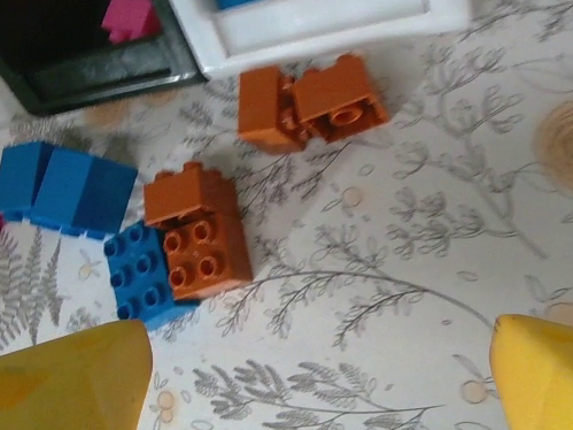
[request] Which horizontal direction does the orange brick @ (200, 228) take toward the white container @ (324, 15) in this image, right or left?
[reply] right
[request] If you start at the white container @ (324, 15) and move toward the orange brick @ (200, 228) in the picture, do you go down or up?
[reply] down
